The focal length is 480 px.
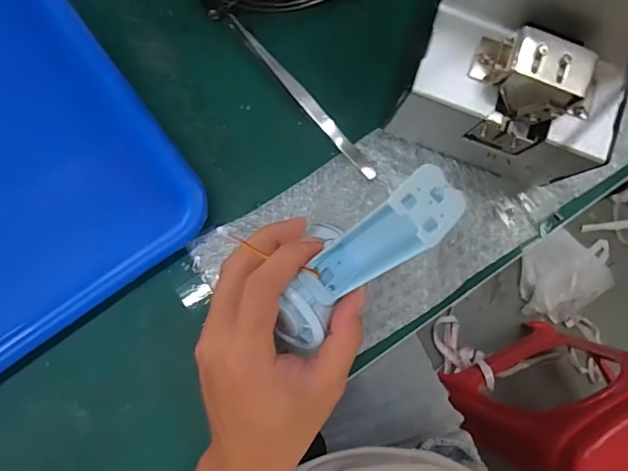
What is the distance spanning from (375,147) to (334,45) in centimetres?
8.3

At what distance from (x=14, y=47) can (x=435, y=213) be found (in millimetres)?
391

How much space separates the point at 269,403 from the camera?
0.25 metres

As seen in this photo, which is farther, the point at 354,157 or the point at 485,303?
the point at 485,303

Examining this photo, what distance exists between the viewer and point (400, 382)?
47.9 centimetres

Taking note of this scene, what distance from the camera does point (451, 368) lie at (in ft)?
3.39

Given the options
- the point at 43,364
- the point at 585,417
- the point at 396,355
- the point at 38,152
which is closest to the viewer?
the point at 43,364

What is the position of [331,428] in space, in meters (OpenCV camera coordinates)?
(0.016, 0.181, 0.448)

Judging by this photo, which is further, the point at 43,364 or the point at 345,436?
the point at 345,436

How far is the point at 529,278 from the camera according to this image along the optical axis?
107.6 centimetres

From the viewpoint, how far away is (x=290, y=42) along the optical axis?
0.35m

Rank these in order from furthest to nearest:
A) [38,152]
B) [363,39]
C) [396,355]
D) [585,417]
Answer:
1. [585,417]
2. [396,355]
3. [38,152]
4. [363,39]

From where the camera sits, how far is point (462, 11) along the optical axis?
271 millimetres

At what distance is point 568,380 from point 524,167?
953 mm

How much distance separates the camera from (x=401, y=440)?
452 millimetres

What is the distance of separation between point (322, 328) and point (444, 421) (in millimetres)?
290

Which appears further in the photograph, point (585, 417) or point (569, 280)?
point (569, 280)

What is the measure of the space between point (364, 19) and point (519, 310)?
89.0cm

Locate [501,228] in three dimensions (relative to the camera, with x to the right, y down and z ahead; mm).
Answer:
(135, -5, 345)

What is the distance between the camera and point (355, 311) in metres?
0.26

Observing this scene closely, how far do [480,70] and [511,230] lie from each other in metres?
0.12

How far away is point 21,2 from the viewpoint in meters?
0.34

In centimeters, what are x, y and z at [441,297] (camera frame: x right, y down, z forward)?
(8.7, 4.2, 32.8)
